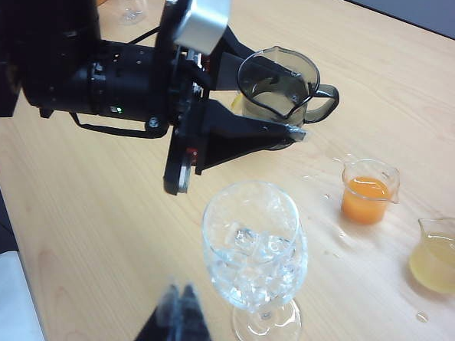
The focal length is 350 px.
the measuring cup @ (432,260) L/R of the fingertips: right
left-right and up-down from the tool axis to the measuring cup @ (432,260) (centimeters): right: 22.7 and down: 19.6
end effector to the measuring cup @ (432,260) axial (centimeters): 19.0
